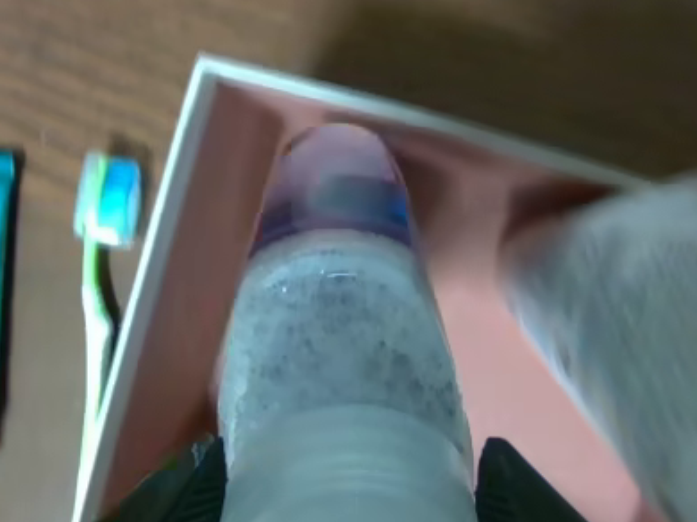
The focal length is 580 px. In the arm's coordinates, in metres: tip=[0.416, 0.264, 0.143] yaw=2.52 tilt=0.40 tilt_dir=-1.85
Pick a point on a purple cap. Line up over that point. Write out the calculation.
Purple cap: pixel (340, 385)
Spot straight below the gripper: (342, 487)
Offset right in the image ≈ 0.002 m
Offset up in the image ≈ 0.021 m
Image right, in the arm's axes = (cos(yaw), sin(yaw)) = (cos(2.52), sin(2.52)) = (-0.813, 0.582)
Image up, in the arm's axes = (-sin(yaw), cos(yaw)) = (-0.582, -0.813)
Move = offset right × image right + offset up × image up = 0.002 × (-0.813, 0.582) + 0.021 × (-0.582, -0.813) = (-0.014, -0.016) m
Target = tip + move = (0.416, 0.264) + (-0.014, -0.016) = (0.402, 0.248) m
Distance to move = √((-0.014)² + (-0.016)²) = 0.021 m
Lined up before moving (within 0.02 m)? 0.021 ≥ 0.02, so no
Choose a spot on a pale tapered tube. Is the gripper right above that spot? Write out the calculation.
Pale tapered tube: pixel (344, 349)
Spot straight below the gripper: (342, 487)
Offset right in the image ≈ 0.002 m
Offset up in the image ≈ 0.025 m
Image right, in the arm's axes = (cos(yaw), sin(yaw)) = (cos(2.52), sin(2.52)) = (-0.813, 0.582)
Image up, in the arm's axes = (-sin(yaw), cos(yaw)) = (-0.582, -0.813)
Move = offset right × image right + offset up × image up = 0.002 × (-0.813, 0.582) + 0.025 × (-0.582, -0.813) = (-0.016, -0.019) m
Target = tip + move = (0.416, 0.264) + (-0.016, -0.019) = (0.400, 0.245) m
Distance to move = √((-0.016)² + (-0.019)²) = 0.025 m
Lined up (within 0.02 m)? 0.025 ≥ 0.02, so no
